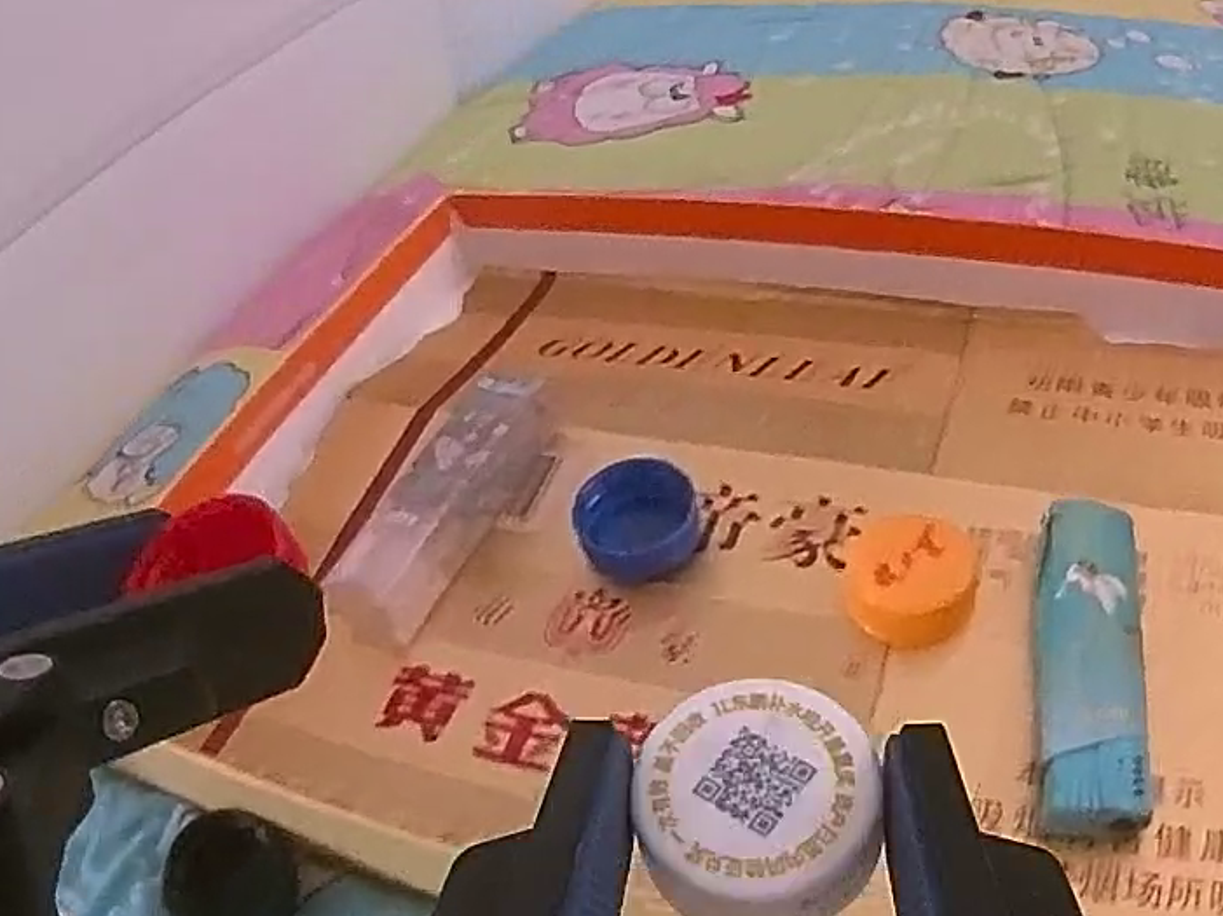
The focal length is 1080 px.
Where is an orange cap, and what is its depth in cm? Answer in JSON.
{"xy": [916, 567], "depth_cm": 23.6}
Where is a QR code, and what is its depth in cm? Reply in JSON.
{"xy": [751, 779], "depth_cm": 11.9}
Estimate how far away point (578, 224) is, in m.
0.36
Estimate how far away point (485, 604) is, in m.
0.26
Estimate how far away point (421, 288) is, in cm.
35.4
